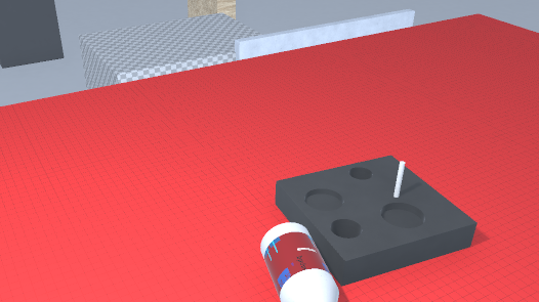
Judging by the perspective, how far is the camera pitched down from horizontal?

30 degrees

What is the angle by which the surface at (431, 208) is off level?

0 degrees

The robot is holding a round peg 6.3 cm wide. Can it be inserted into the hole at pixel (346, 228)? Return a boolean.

false

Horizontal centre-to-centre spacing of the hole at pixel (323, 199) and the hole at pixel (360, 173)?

7.3 cm

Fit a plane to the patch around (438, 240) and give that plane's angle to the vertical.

1 degree

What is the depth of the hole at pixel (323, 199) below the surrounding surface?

0.7 cm

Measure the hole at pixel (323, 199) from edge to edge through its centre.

4.2 cm

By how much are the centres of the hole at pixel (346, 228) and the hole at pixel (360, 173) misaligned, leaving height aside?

10.9 cm

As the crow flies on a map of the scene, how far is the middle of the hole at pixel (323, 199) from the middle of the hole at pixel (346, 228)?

5.3 cm

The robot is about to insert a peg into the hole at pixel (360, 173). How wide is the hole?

2.7 cm

